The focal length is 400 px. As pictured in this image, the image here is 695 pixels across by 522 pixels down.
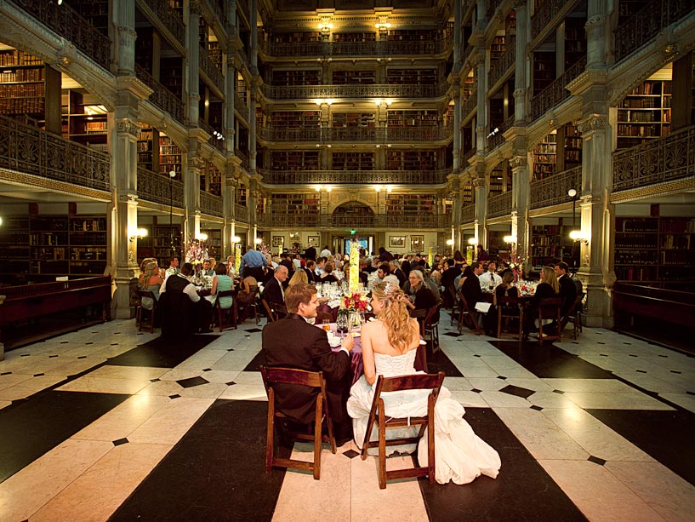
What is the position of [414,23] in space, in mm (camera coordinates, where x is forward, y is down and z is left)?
(23576, -13802, -3875)

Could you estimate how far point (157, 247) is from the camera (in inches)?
539

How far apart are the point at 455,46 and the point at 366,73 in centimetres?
573

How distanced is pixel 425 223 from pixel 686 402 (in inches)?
757

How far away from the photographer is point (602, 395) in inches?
182

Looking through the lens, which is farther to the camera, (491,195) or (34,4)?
(491,195)

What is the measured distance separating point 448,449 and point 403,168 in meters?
22.6

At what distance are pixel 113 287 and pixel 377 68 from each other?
2075 cm

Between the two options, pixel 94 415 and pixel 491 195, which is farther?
pixel 491 195

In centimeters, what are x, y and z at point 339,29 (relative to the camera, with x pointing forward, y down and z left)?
(2388, -1373, 48)

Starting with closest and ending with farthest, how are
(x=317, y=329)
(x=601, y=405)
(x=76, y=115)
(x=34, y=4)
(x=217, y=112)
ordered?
(x=317, y=329), (x=601, y=405), (x=34, y=4), (x=76, y=115), (x=217, y=112)

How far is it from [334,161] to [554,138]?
13.6 m

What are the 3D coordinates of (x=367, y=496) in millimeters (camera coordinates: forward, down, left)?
(2639, 1541, -125)

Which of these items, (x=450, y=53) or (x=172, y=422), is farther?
(x=450, y=53)

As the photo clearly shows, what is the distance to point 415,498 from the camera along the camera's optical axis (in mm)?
2638

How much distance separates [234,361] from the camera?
18.6 feet

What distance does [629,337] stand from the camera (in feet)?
24.9

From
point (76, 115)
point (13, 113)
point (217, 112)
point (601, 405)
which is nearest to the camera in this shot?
point (601, 405)

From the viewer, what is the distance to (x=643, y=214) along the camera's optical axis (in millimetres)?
9966

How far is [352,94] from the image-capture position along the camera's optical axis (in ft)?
76.5

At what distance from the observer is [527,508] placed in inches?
101

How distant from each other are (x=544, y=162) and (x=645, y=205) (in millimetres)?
4595

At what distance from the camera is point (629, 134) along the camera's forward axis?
9984 millimetres
